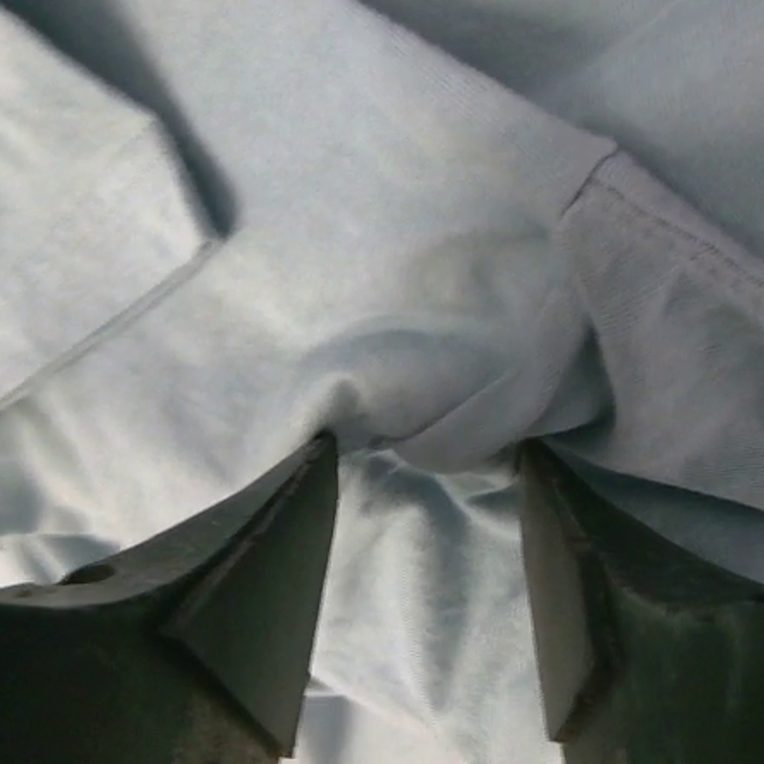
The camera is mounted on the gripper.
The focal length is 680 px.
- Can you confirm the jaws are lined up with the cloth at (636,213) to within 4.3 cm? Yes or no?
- no
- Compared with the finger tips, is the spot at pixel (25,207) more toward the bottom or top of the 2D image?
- top
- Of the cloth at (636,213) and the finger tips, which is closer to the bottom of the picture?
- the finger tips
